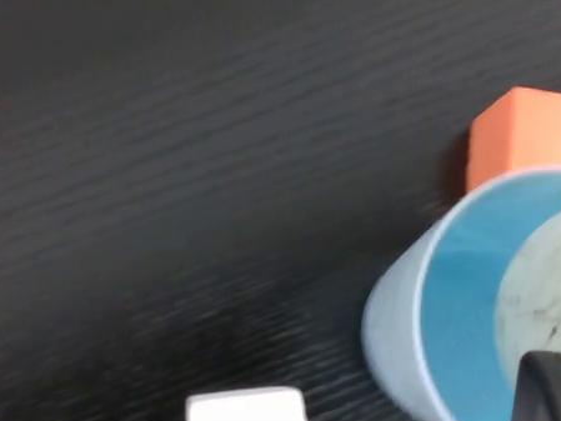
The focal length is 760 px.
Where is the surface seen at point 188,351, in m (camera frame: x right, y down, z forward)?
(-0.034, 0.051, 0.276)

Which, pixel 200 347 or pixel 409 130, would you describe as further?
pixel 409 130

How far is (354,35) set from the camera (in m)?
0.321

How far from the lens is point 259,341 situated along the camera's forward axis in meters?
0.280

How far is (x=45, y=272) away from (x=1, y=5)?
10.9 centimetres

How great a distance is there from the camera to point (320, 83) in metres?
0.313

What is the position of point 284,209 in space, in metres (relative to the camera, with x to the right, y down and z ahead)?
(0.001, 0.000, 0.296)

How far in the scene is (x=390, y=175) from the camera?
0.305 metres

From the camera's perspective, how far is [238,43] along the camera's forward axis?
0.314 metres

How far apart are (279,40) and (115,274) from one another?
117mm

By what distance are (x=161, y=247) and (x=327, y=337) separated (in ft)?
0.232

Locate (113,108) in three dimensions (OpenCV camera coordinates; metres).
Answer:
(-0.065, -0.040, 0.299)

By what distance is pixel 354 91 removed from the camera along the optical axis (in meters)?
0.314

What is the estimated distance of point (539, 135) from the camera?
26.9cm

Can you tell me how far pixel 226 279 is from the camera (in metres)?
0.285

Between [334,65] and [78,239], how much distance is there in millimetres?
125

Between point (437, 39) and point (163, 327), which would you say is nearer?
point (163, 327)

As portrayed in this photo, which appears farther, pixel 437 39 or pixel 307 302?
pixel 437 39

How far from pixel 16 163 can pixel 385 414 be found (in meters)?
0.165

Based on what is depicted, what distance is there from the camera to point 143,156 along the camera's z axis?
0.295 metres
